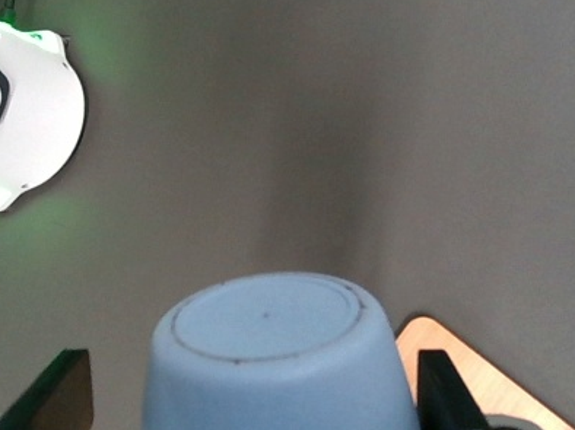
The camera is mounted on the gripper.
### how far away is the spot at <412, 271> from the cup near <273, 331>
I need it in millimetres.
306mm

### How far into the scene is the spot at <412, 271>, counting from the camera? I need it in millimetres.
433mm

### Which sits in front relative to the camera, the spot at <562, 225> or the cup near <273, 331>?
the cup near <273, 331>

### delta depth the spot at <512, 126> vs the spot at <60, 375>? I need it in millimetres.
285mm

### Of the two, the spot at <45, 314> and the spot at <508, 126>, which is closest to the camera?
the spot at <508, 126>

### Tell me the distance between the spot at <45, 314> and the spot at <483, 70>. I need it in millimetres.
439mm

